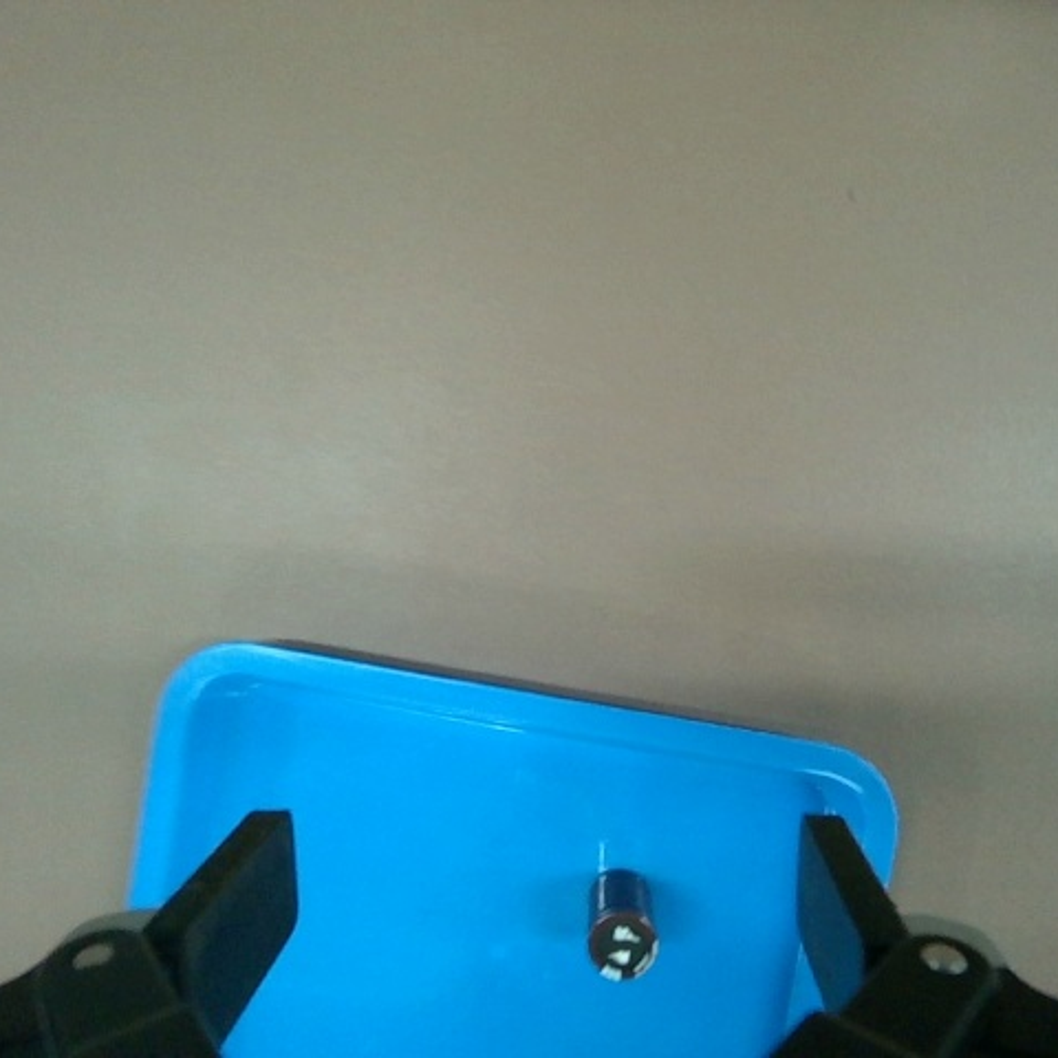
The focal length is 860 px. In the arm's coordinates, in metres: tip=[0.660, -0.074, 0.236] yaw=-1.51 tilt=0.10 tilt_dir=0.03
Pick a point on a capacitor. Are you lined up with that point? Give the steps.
Capacitor: at (622, 922)
Spot straight below the gripper: (578, 677)
Error right in the image: about 0.018 m
Error up in the image: about -0.097 m
Image right, in the arm's axes = (cos(yaw), sin(yaw)) = (cos(-1.51), sin(-1.51)) = (0.061, -0.998)
Image up, in the arm's axes = (-sin(yaw), cos(yaw)) = (0.998, 0.061)
Move = error right * image right + error up * image up = 0.018 * (0.061, -0.998) + (-0.097) * (0.998, 0.061) = (-0.096, -0.024) m
Goal = tip + move = (0.660, -0.074) + (-0.096, -0.024) = (0.564, -0.098) m
Distance to move = sqrt((-0.096)^2 + (-0.024)^2) = 0.099 m
Lined up (within 0.02 m)? 0.099 >= 0.02, so no
